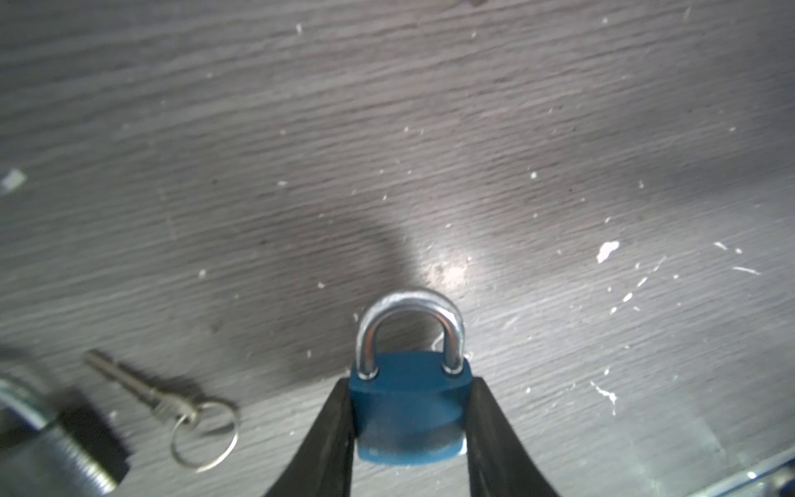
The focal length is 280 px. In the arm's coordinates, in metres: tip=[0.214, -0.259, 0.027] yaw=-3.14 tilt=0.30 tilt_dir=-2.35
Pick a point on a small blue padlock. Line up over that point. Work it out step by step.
Small blue padlock: at (408, 412)
Spot straight below the gripper: (405, 398)
Offset right in the picture ~ -0.002 m
Offset up in the picture ~ 0.006 m (as if seen from straight overhead; perspective puts the point's pixel below the landing spot)
Picture right, in the arm's axes = (cos(yaw), sin(yaw)) = (cos(-3.14), sin(-3.14)) = (-1.000, -0.002)
Picture up, in the arm's axes = (-sin(yaw), cos(yaw)) = (0.002, -1.000)
Move = offset right * picture right + offset up * picture up = -0.002 * (-1.000, -0.002) + 0.006 * (0.002, -1.000) = (0.002, -0.006) m
Goal = tip + move = (0.214, -0.259) + (0.002, -0.006) = (0.216, -0.265) m
Length of the move = sqrt(0.002**2 + (-0.006)**2) = 0.006 m
Lined up before moving (within 0.02 m)? 0.006 < 0.02, so yes
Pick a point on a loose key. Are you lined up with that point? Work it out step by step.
Loose key: at (141, 387)
Spot straight below the gripper: (405, 398)
Offset right in the picture ~ -0.085 m
Offset up in the picture ~ 0.005 m
Picture right, in the arm's axes = (cos(yaw), sin(yaw)) = (cos(-3.14), sin(-3.14)) = (-1.000, -0.002)
Picture up, in the arm's axes = (-sin(yaw), cos(yaw)) = (0.002, -1.000)
Move = offset right * picture right + offset up * picture up = -0.085 * (-1.000, -0.002) + 0.005 * (0.002, -1.000) = (0.085, -0.005) m
Goal = tip + move = (0.214, -0.259) + (0.085, -0.005) = (0.299, -0.264) m
Length of the move = sqrt(0.085**2 + (-0.005)**2) = 0.085 m
Lined up (within 0.02 m)? 0.085 >= 0.02, so no
